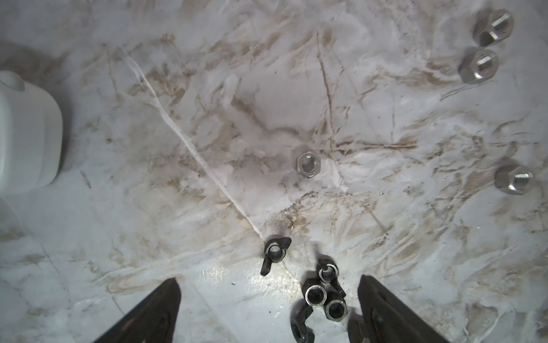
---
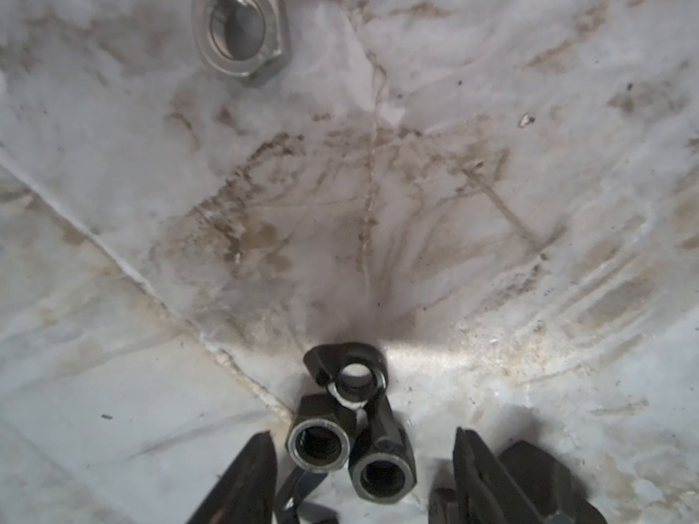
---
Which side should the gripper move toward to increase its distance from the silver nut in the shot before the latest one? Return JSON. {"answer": "left"}
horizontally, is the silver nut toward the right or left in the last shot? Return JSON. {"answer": "left"}
